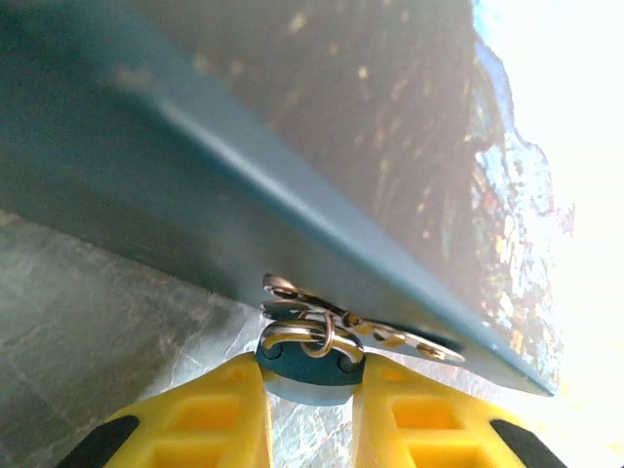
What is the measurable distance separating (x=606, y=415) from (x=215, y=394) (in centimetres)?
65.5

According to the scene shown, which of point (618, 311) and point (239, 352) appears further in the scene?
point (618, 311)

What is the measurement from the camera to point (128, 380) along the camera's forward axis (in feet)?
0.291

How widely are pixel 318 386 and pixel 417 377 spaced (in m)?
0.021

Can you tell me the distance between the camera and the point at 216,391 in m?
0.073

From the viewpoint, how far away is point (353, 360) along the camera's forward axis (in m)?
0.087

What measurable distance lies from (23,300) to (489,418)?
87mm

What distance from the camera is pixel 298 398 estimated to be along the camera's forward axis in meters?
0.086

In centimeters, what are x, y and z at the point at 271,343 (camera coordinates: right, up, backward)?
(-0.8, -2.4, -8.6)

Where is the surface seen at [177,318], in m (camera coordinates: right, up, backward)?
(-0.033, -0.021, -0.098)

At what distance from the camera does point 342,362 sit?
8.9 cm

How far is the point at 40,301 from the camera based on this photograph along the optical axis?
0.246 feet

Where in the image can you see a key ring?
(314, 331)

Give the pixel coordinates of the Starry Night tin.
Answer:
(322, 175)

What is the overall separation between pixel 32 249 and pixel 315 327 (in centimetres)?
5.8

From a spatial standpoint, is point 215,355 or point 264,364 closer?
point 264,364

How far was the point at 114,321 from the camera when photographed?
0.283ft

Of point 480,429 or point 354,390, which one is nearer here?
point 480,429

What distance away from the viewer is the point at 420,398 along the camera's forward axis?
71 mm

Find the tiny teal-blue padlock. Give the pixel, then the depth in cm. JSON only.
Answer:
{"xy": [308, 375], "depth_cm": 8.4}
